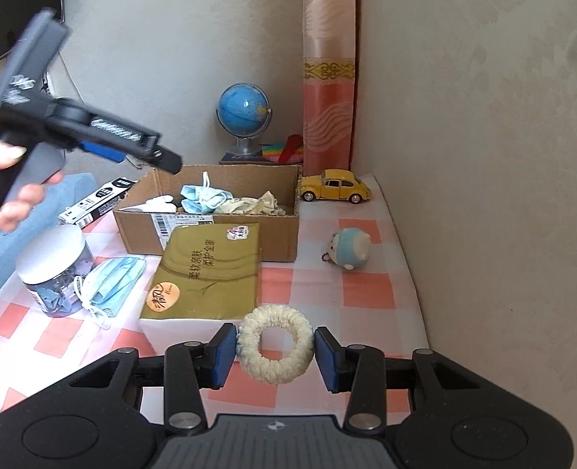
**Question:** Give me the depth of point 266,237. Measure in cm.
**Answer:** ~34 cm

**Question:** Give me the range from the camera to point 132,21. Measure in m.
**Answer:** ~0.99 m

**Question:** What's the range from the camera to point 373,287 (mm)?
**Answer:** ~323 mm

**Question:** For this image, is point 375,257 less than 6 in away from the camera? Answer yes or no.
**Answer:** no

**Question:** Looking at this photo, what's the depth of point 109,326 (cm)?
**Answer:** ~27 cm

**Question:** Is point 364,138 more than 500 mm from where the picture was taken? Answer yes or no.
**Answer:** yes

